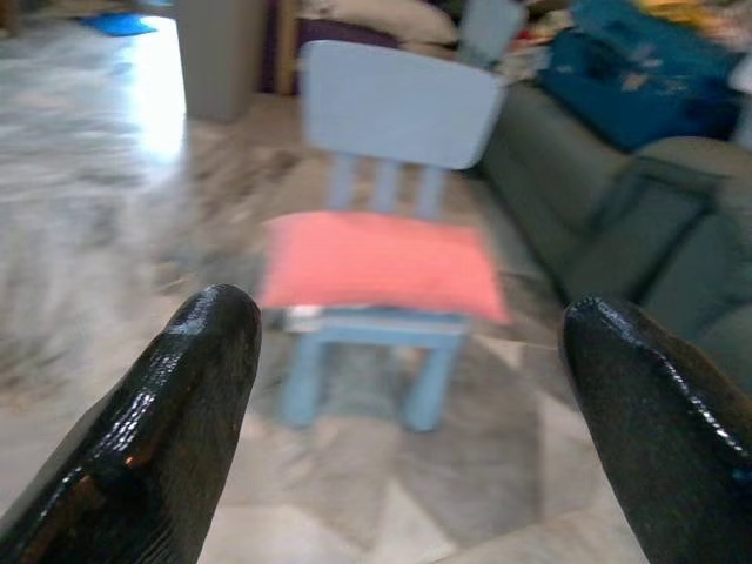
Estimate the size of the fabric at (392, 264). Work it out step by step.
Actual span ≈ 41.1 cm
Edges: (271, 256), (494, 271)
Span in pixels = √((494 - 271)² + (271 - 256)²) = 224 px
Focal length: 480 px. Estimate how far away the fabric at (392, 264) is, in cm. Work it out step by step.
Depth = focal length × actual span / span in pixels = 480 × 41.1 / 224 = 88.1 cm
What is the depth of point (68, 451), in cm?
5.8
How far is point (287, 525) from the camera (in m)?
0.83
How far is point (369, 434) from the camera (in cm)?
98.6
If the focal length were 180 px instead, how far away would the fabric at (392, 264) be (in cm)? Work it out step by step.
Depth = focal length × actual span / span in pixels = 180 × 41.1 / 224 = 33.0 cm
